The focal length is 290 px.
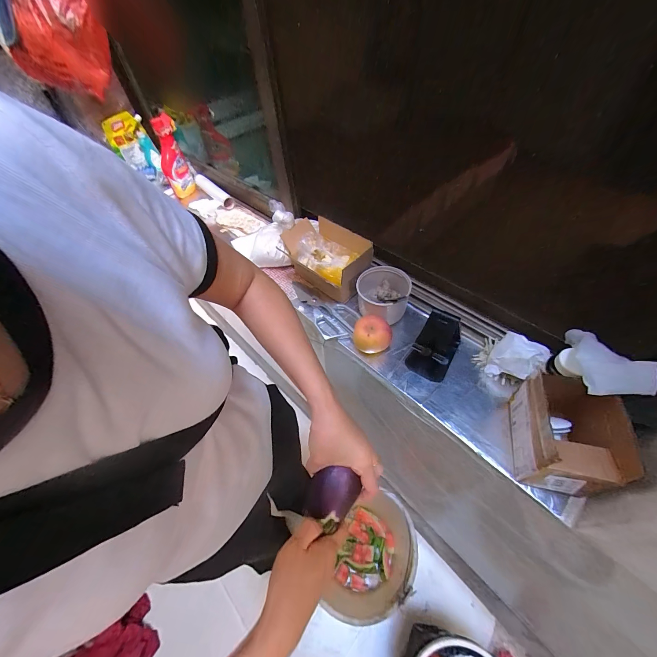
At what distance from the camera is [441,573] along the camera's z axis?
0.96 meters

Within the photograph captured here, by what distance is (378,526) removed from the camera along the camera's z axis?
3.276ft

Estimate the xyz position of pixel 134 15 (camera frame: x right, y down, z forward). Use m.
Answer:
(-0.602, -0.974, 0.869)

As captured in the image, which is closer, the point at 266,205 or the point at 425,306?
the point at 425,306

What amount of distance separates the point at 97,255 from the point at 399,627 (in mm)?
1238

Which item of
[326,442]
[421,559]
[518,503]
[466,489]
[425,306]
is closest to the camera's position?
[326,442]

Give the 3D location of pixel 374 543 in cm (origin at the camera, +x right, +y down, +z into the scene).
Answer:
(15.7, 73.0, 98.0)

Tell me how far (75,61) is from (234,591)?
5.819 feet

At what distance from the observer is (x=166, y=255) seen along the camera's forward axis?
22.8 cm

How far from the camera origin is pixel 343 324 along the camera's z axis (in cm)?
61.0

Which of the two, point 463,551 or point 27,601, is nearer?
point 27,601

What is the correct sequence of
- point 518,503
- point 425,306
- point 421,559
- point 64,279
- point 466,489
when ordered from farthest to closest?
point 421,559 → point 466,489 → point 518,503 → point 425,306 → point 64,279

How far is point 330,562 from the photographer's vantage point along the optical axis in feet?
0.95

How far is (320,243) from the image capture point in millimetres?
694

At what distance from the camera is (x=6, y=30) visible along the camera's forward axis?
83.2 centimetres

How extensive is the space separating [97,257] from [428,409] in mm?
486

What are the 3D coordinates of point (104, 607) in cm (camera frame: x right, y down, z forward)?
(-14.8, 18.4, 18.9)

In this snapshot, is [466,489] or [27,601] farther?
[466,489]

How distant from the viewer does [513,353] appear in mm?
472

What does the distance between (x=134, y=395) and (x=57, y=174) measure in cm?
13.6

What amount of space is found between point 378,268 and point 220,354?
0.43 m

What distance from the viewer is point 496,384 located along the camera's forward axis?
512 millimetres

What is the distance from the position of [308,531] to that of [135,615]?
1.09m
